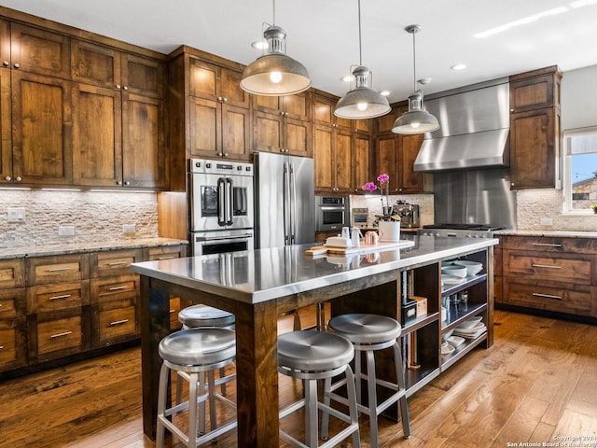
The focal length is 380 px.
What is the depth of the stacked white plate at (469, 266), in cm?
298.6
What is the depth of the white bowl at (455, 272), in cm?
279.3
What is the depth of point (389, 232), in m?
2.756
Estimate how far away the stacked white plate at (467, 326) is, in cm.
298.0
